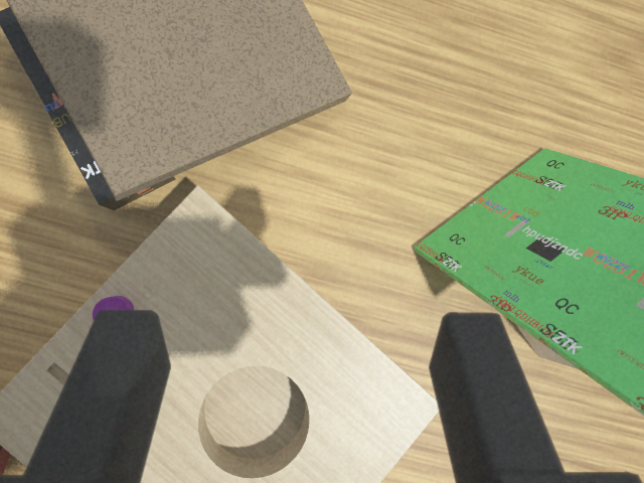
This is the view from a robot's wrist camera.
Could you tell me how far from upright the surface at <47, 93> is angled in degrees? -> 90 deg
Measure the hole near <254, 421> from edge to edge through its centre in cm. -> 5.3 centimetres
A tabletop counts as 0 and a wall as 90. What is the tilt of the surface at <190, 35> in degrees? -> 13 deg
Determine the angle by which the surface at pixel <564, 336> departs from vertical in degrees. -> 33 deg
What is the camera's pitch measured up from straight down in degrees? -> 7 deg
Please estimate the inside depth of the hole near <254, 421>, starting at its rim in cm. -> 2.4 centimetres
